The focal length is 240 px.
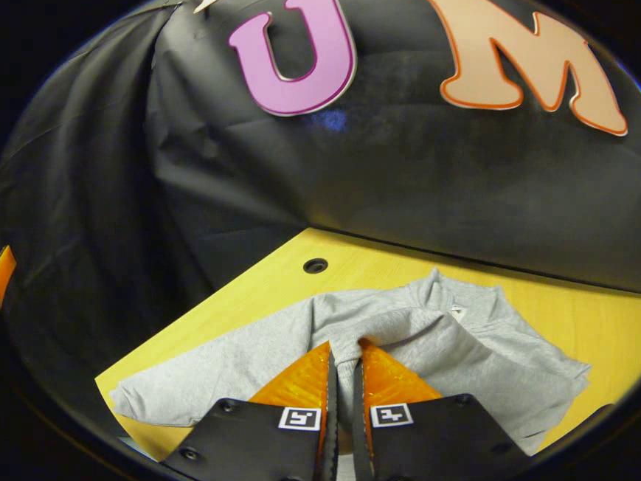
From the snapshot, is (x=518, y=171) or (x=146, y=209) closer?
(x=518, y=171)

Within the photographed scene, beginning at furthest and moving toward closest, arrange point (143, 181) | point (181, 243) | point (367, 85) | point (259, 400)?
point (181, 243) → point (143, 181) → point (367, 85) → point (259, 400)

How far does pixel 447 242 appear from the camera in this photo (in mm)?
403

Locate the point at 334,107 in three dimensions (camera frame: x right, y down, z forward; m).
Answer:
(0.019, -0.263, 0.355)

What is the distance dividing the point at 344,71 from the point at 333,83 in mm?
31

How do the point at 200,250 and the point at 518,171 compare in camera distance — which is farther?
the point at 200,250

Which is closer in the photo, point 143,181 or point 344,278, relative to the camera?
point 344,278

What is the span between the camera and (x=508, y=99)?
195 millimetres

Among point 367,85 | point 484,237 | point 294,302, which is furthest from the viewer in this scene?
point 294,302

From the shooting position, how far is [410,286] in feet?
1.292

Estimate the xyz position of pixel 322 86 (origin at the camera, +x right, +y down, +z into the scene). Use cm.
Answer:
(-0.3, -29.8, 32.8)

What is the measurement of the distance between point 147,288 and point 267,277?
0.566m

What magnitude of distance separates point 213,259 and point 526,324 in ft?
2.964

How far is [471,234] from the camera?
36.5cm

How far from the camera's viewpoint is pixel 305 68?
0.316 m

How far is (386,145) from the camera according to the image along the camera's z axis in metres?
0.358

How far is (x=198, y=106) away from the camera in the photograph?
48.1cm

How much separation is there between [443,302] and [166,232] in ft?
3.007

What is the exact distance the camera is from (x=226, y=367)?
0.954ft

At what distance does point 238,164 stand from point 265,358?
0.507 metres

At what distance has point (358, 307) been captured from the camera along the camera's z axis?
1.251ft

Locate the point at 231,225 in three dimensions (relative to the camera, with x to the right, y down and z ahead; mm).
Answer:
(-272, -52, 692)

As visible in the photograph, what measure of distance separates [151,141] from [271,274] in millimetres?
708
